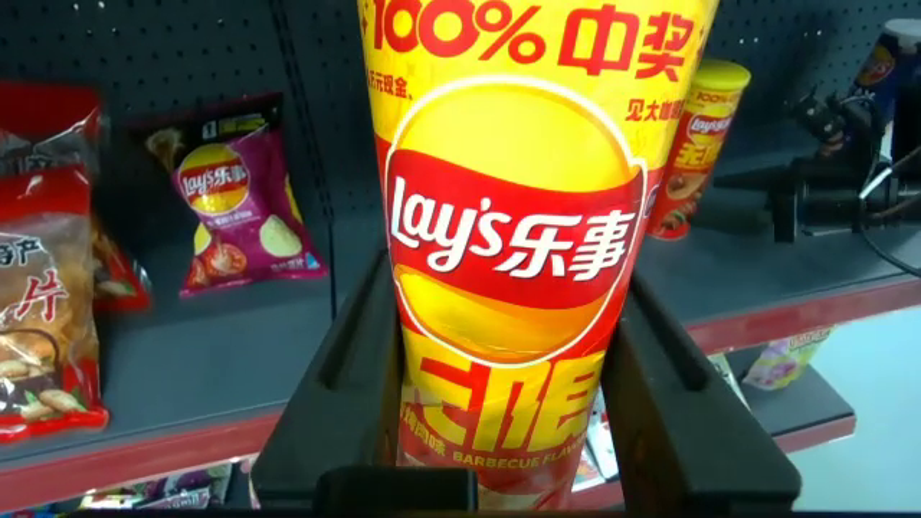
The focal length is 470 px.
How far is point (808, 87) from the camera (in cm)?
72.4
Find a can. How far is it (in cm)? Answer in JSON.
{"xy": [721, 79], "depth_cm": 49.0}
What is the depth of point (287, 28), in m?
0.510
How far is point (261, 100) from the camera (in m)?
0.539
